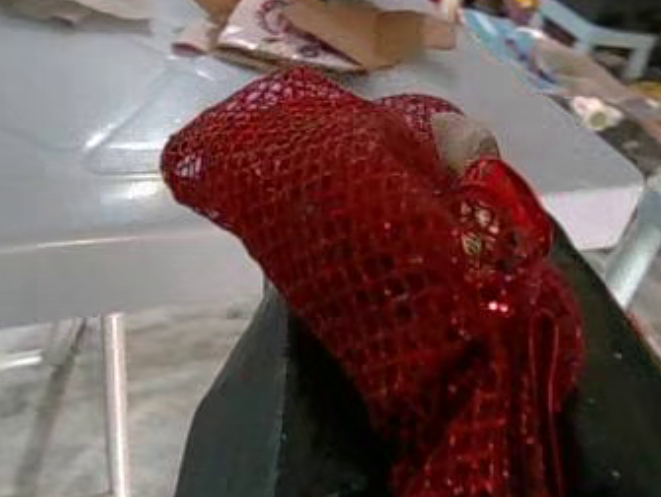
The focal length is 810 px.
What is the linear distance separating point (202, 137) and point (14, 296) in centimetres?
24.0

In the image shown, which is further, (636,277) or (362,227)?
(636,277)

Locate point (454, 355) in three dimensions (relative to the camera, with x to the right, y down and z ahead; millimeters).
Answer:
(9, 8, 61)

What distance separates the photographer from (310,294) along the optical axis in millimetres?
66

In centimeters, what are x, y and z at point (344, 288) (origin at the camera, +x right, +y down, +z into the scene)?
(0.1, 0.3, 6.4)

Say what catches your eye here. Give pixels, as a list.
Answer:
- red mesh bag (403, 281)

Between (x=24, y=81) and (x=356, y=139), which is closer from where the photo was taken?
(x=356, y=139)

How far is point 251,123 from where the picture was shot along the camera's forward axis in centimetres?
7.4

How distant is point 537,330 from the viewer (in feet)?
0.202

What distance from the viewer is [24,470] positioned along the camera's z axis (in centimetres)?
103.6

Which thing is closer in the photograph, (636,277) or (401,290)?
(401,290)

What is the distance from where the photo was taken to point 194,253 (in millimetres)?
318

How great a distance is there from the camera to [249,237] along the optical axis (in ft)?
0.231

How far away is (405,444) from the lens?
0.063 meters

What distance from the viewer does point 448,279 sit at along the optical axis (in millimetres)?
61

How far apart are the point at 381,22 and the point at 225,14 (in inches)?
4.03
